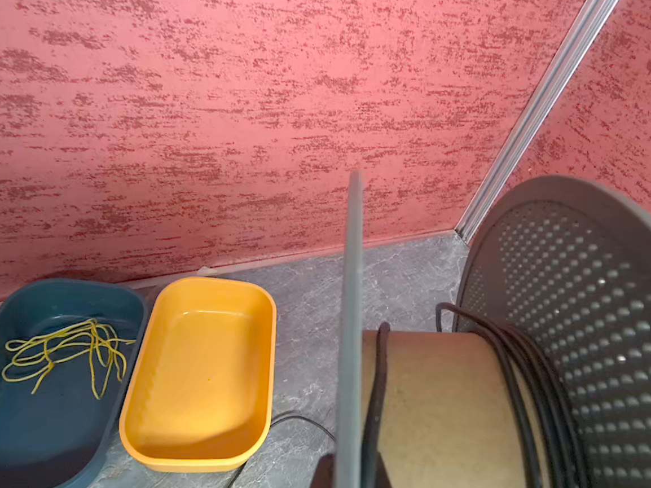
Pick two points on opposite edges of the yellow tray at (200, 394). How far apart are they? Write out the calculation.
Actual size ~ 25.1 cm
Opposite edges: (192, 471), (203, 277)
Size in pixels = sqrt((203 - 192)**2 + (471 - 277)**2) = 194 px
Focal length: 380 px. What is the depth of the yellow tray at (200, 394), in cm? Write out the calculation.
Distance from the camera = focal length * actual size / size in pixels = 380 * 25.1 / 194 = 49.2 cm
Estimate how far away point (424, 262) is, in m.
0.831
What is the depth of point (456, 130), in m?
0.721
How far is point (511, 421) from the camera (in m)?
0.111
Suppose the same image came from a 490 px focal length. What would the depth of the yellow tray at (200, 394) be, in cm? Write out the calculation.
Distance from the camera = focal length * actual size / size in pixels = 490 * 25.1 / 194 = 63.4 cm
